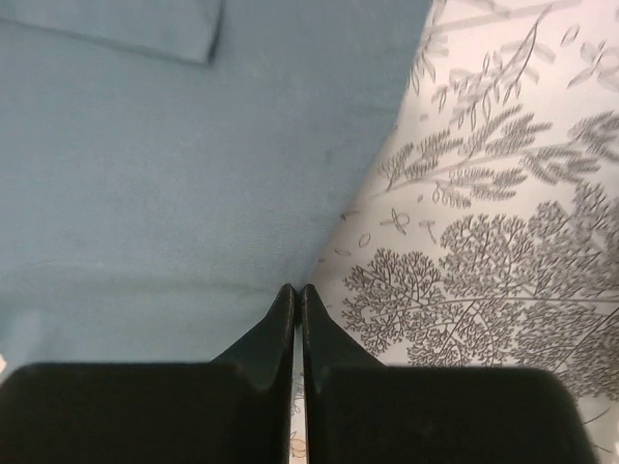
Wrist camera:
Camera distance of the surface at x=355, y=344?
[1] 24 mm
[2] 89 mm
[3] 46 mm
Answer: 2
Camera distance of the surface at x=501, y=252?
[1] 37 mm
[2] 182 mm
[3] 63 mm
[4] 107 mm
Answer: 2
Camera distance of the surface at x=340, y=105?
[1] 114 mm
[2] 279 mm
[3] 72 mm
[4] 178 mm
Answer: 4
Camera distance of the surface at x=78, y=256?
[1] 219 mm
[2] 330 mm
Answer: 1
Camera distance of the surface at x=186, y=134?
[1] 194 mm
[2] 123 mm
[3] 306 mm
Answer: 1
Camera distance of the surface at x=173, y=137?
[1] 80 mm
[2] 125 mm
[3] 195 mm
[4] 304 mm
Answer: 3
